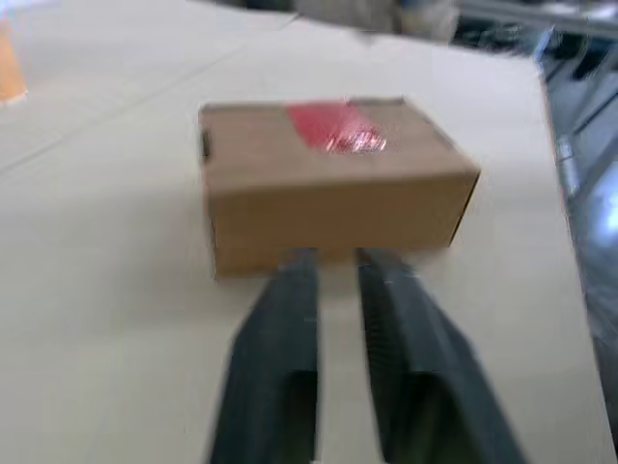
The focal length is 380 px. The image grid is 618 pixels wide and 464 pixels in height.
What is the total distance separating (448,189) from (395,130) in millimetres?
46

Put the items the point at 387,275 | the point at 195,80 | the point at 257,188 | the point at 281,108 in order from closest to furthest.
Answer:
the point at 387,275
the point at 257,188
the point at 281,108
the point at 195,80

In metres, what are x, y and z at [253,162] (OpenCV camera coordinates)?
(-0.025, -0.031, 0.170)

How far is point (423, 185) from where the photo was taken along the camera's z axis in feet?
0.582

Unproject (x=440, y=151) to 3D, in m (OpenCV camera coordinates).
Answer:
(0.067, -0.042, 0.192)

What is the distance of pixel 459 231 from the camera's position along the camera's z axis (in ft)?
0.728

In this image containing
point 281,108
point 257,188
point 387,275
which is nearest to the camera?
point 387,275

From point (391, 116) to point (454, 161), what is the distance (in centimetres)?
5.2

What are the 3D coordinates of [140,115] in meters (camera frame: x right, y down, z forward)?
(-0.141, -0.099, 0.316)

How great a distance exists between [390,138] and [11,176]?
0.240m

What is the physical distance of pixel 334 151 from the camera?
0.600 feet

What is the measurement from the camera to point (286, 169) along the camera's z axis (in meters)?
0.167

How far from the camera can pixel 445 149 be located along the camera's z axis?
19.5 centimetres

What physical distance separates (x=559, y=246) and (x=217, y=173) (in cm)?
20.3

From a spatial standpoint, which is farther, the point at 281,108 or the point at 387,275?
the point at 281,108

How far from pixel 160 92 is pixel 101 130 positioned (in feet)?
0.272

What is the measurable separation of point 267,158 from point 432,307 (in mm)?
121

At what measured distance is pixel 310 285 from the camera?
7.7 cm

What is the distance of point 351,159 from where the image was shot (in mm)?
178

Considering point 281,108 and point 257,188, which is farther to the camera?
point 281,108

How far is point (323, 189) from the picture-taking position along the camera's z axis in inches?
6.47

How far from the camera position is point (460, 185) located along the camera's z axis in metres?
0.184
